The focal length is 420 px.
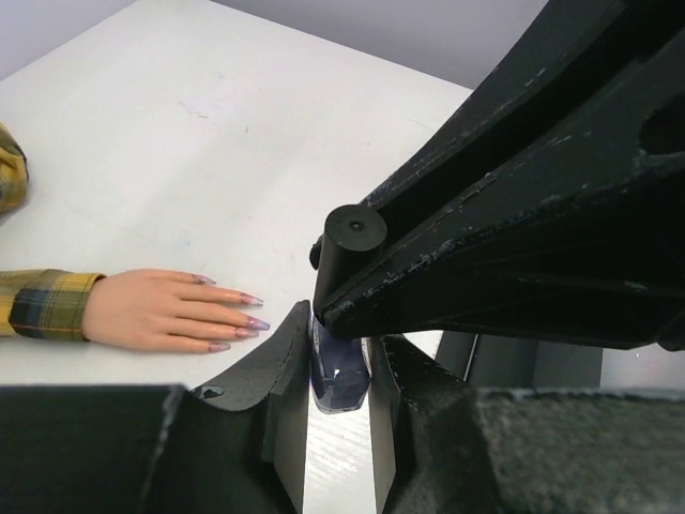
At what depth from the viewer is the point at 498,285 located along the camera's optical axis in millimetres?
94

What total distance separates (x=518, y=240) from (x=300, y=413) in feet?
0.226

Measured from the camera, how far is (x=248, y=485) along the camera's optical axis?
2.45 inches

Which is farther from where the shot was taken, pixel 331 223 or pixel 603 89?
pixel 331 223

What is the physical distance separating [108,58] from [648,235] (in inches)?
30.82

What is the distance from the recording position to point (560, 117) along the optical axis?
8.2 centimetres

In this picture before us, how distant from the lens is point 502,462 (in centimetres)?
3.4

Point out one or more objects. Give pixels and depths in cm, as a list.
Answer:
- small nail-polish bottle (340, 380): 12.0 cm
- desk (214, 129): 58.8 cm

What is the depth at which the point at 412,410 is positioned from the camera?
61 mm

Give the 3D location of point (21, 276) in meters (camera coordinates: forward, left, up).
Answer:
(0.394, 0.307, -0.013)

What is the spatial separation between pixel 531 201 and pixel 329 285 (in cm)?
5.5

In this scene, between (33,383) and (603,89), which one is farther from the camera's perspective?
(33,383)

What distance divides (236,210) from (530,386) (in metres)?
0.382

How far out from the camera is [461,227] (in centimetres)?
8.1

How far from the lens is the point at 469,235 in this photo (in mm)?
79

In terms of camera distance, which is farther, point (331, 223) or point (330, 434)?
point (330, 434)

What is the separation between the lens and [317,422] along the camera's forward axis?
387 mm

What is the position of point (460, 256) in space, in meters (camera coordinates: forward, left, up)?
(0.083, -0.023, 0.001)
